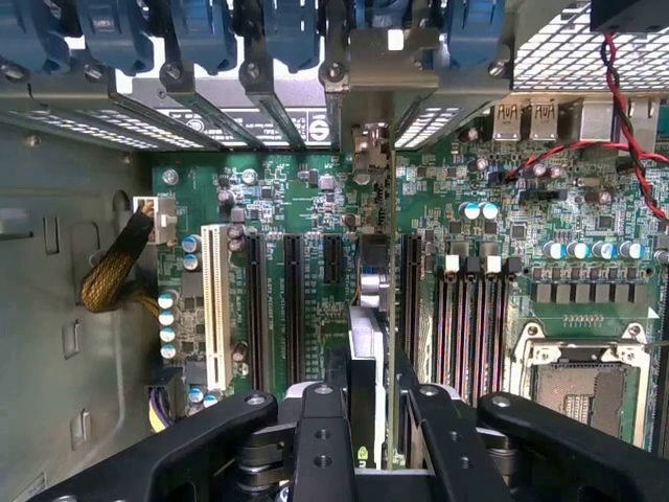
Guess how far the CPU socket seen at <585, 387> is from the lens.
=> 8.8 in
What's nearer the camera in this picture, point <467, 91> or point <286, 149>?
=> Point <467, 91>
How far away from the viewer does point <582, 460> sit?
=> 3.3 in
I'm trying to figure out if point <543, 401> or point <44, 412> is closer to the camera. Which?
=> Point <44, 412>
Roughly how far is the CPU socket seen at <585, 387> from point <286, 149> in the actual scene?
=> 8.1 in
